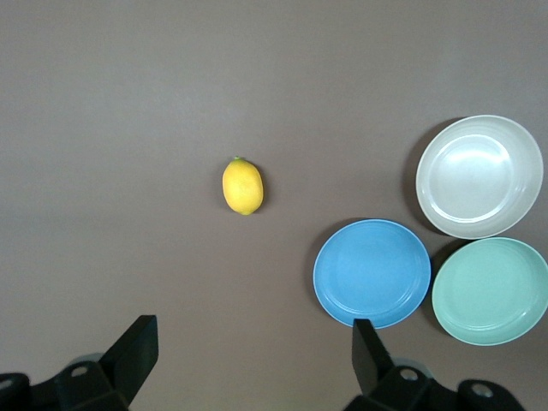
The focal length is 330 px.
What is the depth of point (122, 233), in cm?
59.0
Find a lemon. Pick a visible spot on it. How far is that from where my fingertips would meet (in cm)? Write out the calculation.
Where the fingertips would meet: pixel (255, 334), depth ~ 16.4 cm
Lemon: pixel (242, 183), depth ~ 50.5 cm
Forward = object depth - fingertip depth = 50.5 - 16.4 = 34.1 cm
Right of the fingertips ~ -4.1 cm
Down from the fingertips ~ -10.1 cm
Straight-line distance = sqrt(forward**2 + right**2 + down**2) = sqrt(34.1**2 + (-4.1)**2 + (-10.1)**2) = 35.8 cm
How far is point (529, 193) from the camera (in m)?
0.528
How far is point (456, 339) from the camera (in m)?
0.602
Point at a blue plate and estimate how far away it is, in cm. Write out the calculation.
Pixel: (372, 269)
Opposite edges: (313, 273), (430, 273)
Size in pixels = 430 - 313 = 117 px
Real size ~ 19.6 cm
Depth = focal length * real size / size in pixels = 330 * 19.6 / 117 = 55.3 cm
